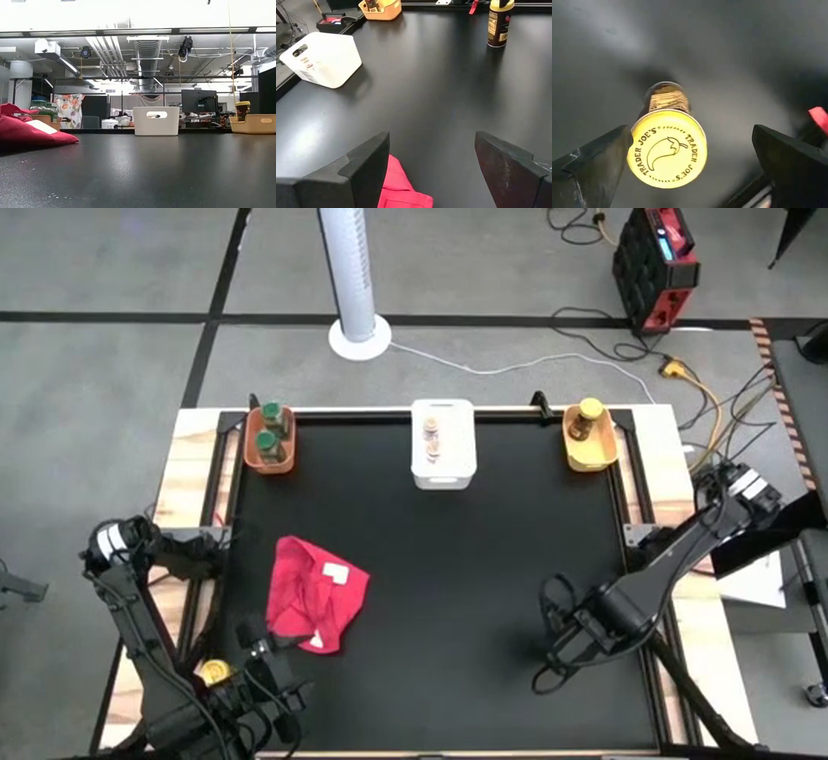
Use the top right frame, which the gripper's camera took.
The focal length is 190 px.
If I'm looking through this camera, how far away is the spot at pixel (619, 69)? (in metres)
0.192

The yellow lid at (666, 151) closer than 0.13 meters to the lens?
Yes

What's the 3D distance the yellow lid at (666, 151) to the spot at pixel (610, 154)? (in metres)
0.032

I'd like to know which is nearer the camera: the spot at pixel (816, 169) or the spot at pixel (713, 116).
spot at pixel (816, 169)

From the camera, how far is the spot at pixel (610, 154)? (in metres)
0.080

Can you tell how far the spot at pixel (672, 178) is from the camera? (in metres)
0.109

What's the camera depth reading for the spot at pixel (754, 179)? (in metres)
0.254

